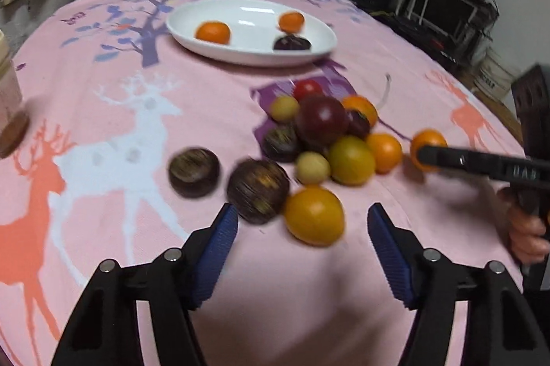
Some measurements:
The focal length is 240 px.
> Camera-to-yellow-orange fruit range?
Roughly 13.3 cm from the viewpoint.
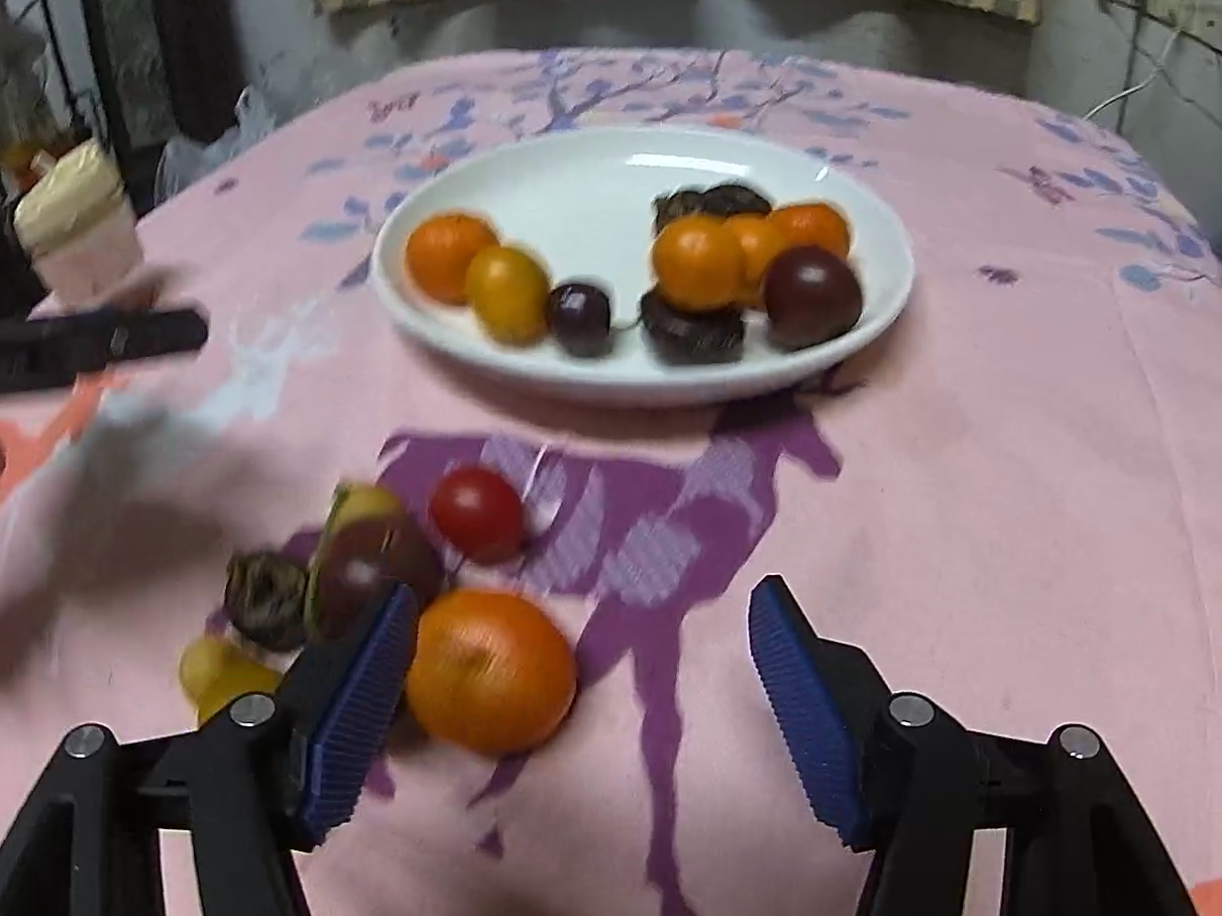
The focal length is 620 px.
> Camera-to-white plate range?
Roughly 36.1 cm from the viewpoint.
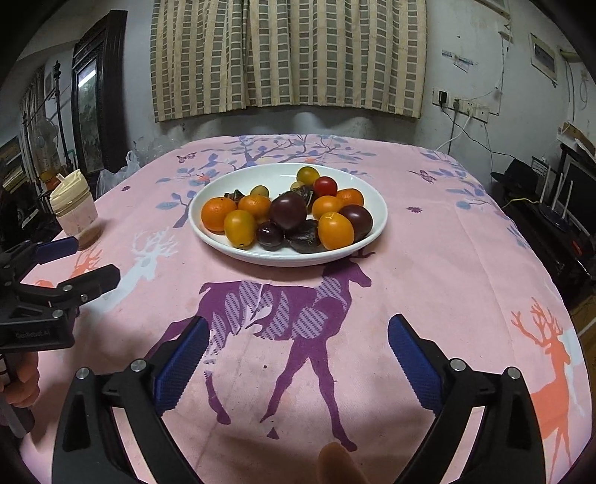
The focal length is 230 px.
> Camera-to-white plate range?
Roughly 29.3 cm from the viewpoint.
